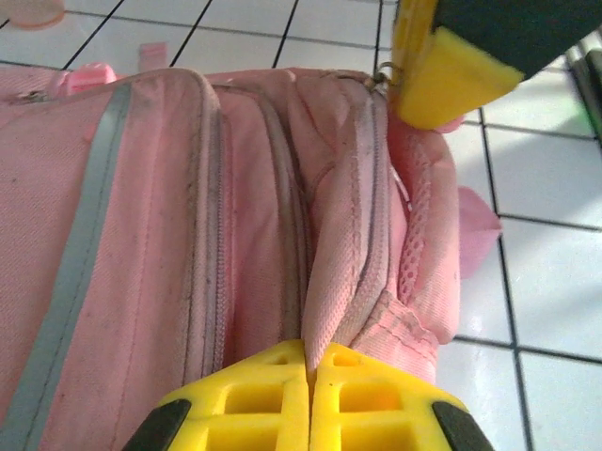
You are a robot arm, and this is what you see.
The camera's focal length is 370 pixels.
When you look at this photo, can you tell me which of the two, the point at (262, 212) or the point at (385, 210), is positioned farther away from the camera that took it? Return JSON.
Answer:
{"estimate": "point at (262, 212)"}
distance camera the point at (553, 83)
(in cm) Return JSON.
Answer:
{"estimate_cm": 36.6}
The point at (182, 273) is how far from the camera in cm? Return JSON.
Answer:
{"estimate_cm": 12.8}
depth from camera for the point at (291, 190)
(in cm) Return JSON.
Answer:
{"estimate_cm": 14.2}
